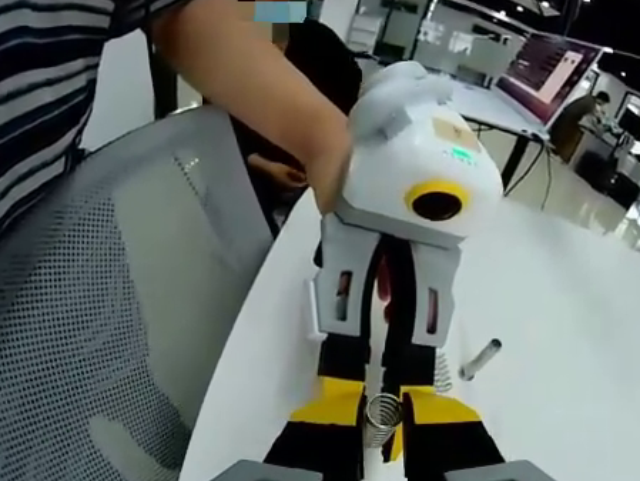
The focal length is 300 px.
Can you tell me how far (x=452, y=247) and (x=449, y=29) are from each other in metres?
5.627

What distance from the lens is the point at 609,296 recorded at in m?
0.341

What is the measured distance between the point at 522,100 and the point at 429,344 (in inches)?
26.74

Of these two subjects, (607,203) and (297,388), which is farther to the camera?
(607,203)

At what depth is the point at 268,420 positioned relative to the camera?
202 mm

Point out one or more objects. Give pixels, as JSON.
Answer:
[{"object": "mesh chair", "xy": [79, 397]}]

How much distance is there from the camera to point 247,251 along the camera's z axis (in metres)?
0.332

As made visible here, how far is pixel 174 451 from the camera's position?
0.197m

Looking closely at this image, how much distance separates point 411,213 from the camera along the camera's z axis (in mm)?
137

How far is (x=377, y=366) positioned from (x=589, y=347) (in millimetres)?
304

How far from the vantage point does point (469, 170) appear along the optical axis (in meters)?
0.112

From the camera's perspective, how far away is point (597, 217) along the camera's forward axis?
2450 millimetres

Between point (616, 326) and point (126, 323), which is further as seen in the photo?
point (616, 326)

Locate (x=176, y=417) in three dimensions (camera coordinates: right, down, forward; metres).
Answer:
(-0.136, 0.150, 0.212)

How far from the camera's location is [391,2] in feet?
13.180

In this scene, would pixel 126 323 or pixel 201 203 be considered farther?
pixel 201 203

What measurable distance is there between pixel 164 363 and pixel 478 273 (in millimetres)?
373

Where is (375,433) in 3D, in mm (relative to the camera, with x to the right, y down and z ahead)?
(20, 81, 107)
